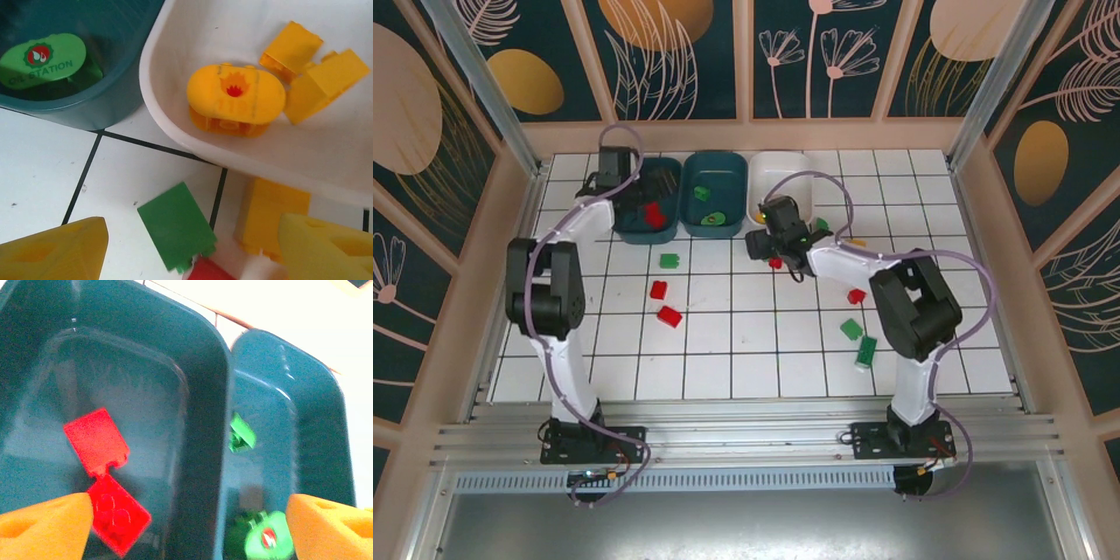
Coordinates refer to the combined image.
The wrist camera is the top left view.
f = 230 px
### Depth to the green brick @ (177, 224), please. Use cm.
12.9 cm

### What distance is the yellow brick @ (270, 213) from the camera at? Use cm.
12.8 cm

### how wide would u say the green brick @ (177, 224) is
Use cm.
3.1 cm

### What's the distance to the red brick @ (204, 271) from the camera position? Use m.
0.122 m

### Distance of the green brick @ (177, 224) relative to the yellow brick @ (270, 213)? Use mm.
52 mm

